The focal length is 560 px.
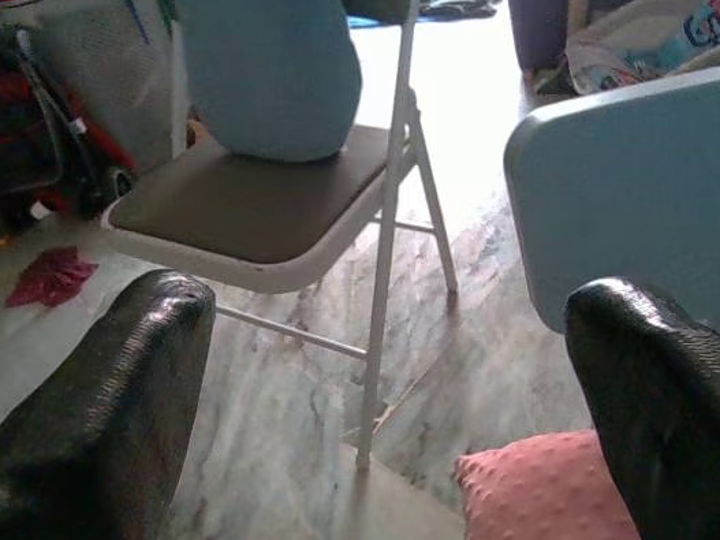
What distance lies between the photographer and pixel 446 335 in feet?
3.412

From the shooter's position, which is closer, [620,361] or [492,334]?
[620,361]

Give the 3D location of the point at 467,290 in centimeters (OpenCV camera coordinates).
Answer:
(21.5, 4.2, 110.6)

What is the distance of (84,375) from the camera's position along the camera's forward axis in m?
0.065

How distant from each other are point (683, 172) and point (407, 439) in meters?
0.657

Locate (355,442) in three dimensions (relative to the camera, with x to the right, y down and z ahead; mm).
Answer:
(-6, 287, 919)

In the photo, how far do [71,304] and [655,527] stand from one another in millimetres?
1441

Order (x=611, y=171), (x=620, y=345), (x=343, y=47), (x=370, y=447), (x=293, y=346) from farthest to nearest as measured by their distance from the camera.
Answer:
(x=293, y=346)
(x=370, y=447)
(x=343, y=47)
(x=611, y=171)
(x=620, y=345)

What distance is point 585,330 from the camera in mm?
93

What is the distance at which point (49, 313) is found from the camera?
130.2cm

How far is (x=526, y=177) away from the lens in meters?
0.368

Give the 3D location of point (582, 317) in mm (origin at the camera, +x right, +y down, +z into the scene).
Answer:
(37, 8, 93)

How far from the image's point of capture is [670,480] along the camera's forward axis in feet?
0.230

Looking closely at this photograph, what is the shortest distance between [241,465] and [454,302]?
0.495 meters

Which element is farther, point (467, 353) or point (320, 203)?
point (467, 353)

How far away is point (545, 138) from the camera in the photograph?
354mm

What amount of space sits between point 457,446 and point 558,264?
56.3 centimetres

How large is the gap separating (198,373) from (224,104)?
31.16 inches

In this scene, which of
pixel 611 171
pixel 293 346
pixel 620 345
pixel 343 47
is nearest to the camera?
pixel 620 345

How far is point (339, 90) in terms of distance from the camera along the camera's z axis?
745mm

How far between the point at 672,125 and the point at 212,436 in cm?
86.7

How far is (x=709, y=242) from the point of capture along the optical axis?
1.270ft

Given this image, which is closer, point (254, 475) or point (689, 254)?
point (689, 254)
